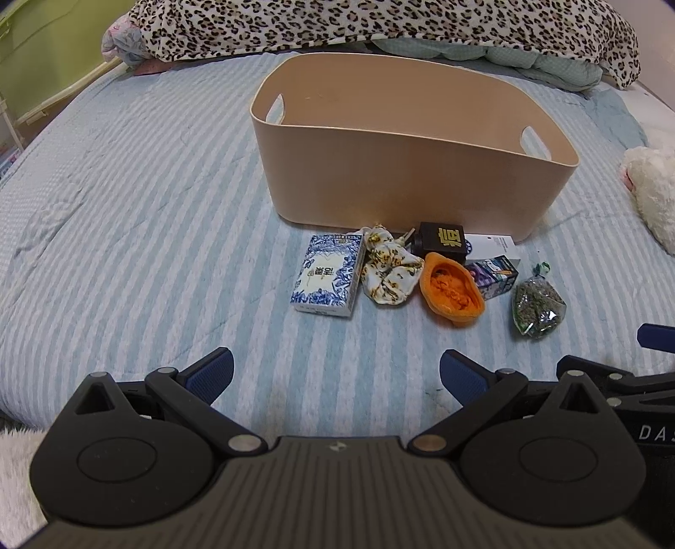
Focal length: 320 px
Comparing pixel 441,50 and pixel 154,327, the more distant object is pixel 441,50.
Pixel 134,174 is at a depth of 351 millimetres.
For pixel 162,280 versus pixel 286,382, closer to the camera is pixel 286,382.
